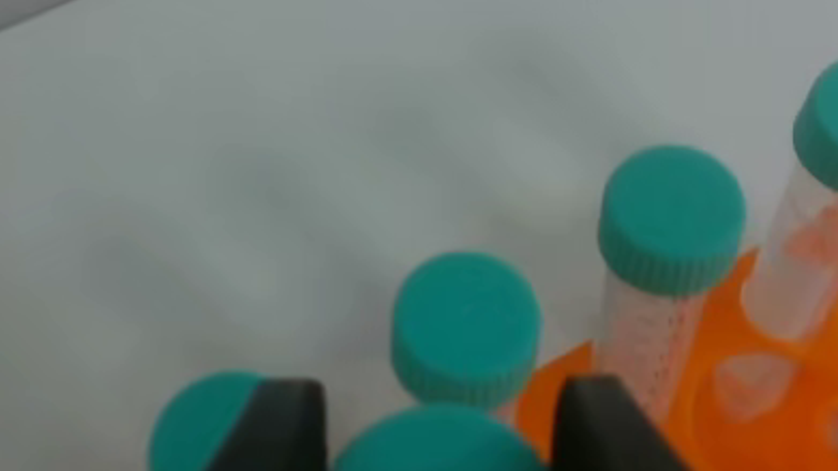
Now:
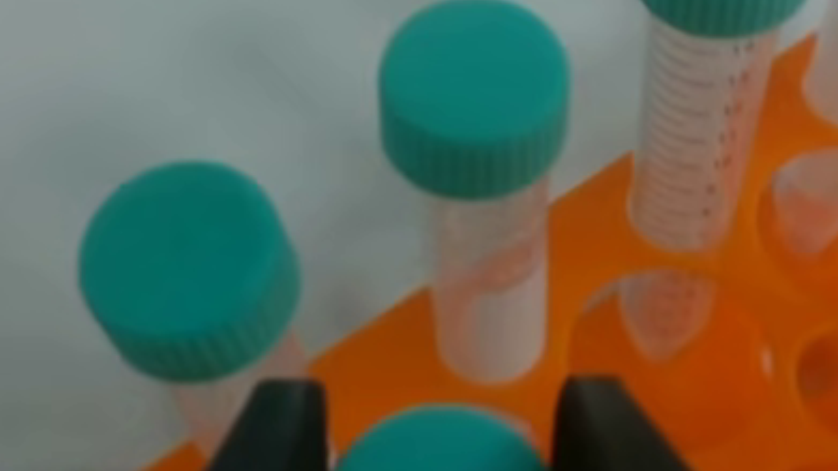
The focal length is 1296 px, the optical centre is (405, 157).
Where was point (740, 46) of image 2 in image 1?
[677, 299]
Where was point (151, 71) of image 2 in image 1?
[187, 186]
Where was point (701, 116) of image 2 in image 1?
[647, 340]
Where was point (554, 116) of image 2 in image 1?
[524, 361]
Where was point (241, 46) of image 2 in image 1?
[268, 170]
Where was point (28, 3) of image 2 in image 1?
[85, 111]
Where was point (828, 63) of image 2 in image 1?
[761, 284]
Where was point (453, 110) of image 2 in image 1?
[447, 348]
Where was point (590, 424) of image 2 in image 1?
on the gripper
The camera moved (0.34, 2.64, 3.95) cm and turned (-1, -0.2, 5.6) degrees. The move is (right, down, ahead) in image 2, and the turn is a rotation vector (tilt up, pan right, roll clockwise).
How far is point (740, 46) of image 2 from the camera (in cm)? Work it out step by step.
In image 1: (677, 299)
Lens distortion: small
Corrected for the turn = (677, 299) rotated by (1, 0.2, -5.6) degrees = (693, 249)
Parallax in y = 249 − 46 = 203 px
Pixels from centre = 249 − 157 = 92 px
Depth = (focal length × move down − pixels from centre × move ahead) / parallax = (1296 × 2.64 − 92 × 3.95) / 203 = (3421.44 − 363.4) / 203 = 3058.04 / 203 = 15.1 cm
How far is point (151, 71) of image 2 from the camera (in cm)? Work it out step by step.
In image 1: (187, 186)
Lens distortion: small
Corrected for the turn = (187, 186) rotated by (1, 0.2, -5.6) degrees = (194, 184)
Parallax in y = 184 − 71 = 113 px
Pixels from centre = 184 − 157 = 27 px
Depth = (focal length × move down − pixels from centre × move ahead) / parallax = (1296 × 2.64 − 27 × 3.95) / 113 = (3421.44 − 106.65) / 113 = 3314.79 / 113 = 29.3 cm
